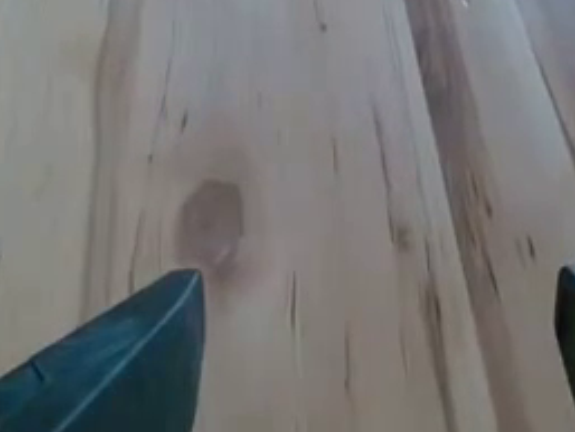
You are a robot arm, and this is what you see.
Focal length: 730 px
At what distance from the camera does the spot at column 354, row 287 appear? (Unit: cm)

18.2 cm

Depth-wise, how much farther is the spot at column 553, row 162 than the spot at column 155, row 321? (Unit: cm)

13.1 cm

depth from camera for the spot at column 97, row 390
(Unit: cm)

7.0 cm

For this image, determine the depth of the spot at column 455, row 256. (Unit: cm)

19.2 cm

